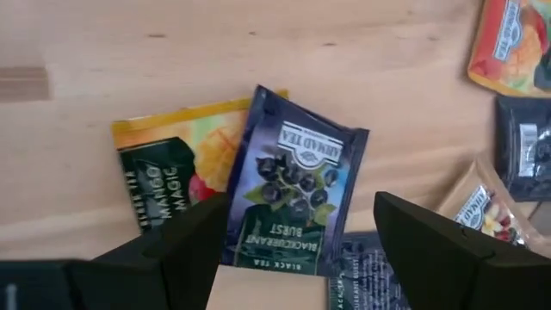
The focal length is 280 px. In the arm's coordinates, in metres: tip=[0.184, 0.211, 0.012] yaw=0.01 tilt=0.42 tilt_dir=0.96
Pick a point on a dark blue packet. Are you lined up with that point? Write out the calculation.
Dark blue packet: at (299, 151)
Where the gripper would land: (288, 198)
Error right in the image ≈ 0.005 m
Error up in the image ≈ 0.021 m
Image right, in the arm's axes = (cos(yaw), sin(yaw)) = (cos(0.01), sin(0.01)) = (1.000, 0.010)
Image up, in the arm's axes = (-sin(yaw), cos(yaw)) = (-0.010, 1.000)
Move = error right × image right + error up × image up = 0.005 × (1.000, 0.010) + 0.021 × (-0.010, 1.000) = (0.005, 0.021) m
Goal = tip + move = (0.184, 0.211) + (0.005, 0.021) = (0.189, 0.232) m
Length of the move = √(0.005² + 0.021²) = 0.022 m
Lined up (within 0.02 m)? 0.022 ≥ 0.02, so no
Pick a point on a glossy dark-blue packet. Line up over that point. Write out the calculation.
Glossy dark-blue packet: at (523, 117)
Where the gripper would land: (288, 198)
Error right in the image ≈ 0.152 m
Error up in the image ≈ 0.042 m
Image right, in the arm's axes = (cos(yaw), sin(yaw)) = (cos(0.01), sin(0.01)) = (1.000, 0.010)
Image up, in the arm's axes = (-sin(yaw), cos(yaw)) = (-0.010, 1.000)
Move = error right × image right + error up × image up = 0.152 × (1.000, 0.010) + 0.042 × (-0.010, 1.000) = (0.152, 0.044) m
Goal = tip + move = (0.184, 0.211) + (0.152, 0.044) = (0.336, 0.255) m
Length of the move = √(0.152² + 0.044²) = 0.158 m
Lined up already (within 0.02 m)? 0.158 ≥ 0.02, so no
